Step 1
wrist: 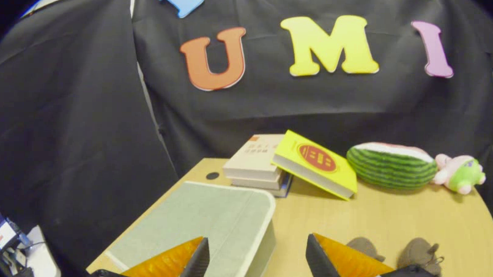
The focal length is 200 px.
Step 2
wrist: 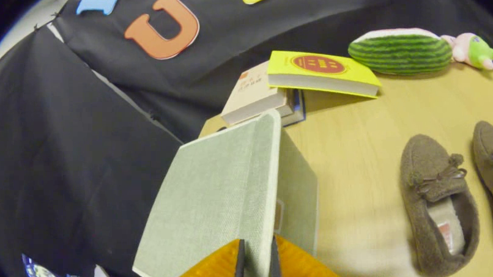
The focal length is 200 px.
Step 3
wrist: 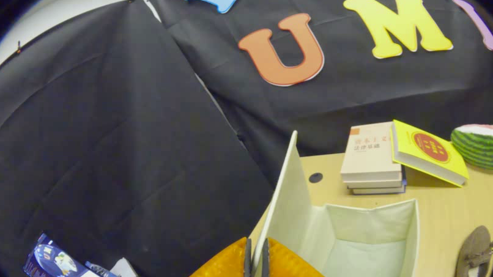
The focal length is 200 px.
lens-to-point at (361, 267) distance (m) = 0.29
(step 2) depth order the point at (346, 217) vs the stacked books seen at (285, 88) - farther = stacked books seen at (285, 88)
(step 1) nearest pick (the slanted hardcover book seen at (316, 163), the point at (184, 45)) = slanted hardcover book seen at (316, 163)
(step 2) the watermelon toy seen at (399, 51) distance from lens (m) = 0.31
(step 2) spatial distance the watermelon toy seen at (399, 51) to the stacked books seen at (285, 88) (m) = 0.33
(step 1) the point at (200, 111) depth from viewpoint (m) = 0.91
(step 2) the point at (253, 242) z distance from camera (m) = 0.13
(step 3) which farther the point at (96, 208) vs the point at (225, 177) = point at (225, 177)
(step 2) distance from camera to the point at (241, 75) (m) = 0.67
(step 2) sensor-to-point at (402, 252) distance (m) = 0.16
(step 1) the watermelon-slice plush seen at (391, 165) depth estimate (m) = 0.44
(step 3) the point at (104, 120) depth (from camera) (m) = 0.62
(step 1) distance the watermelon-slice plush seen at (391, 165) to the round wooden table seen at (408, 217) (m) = 0.18
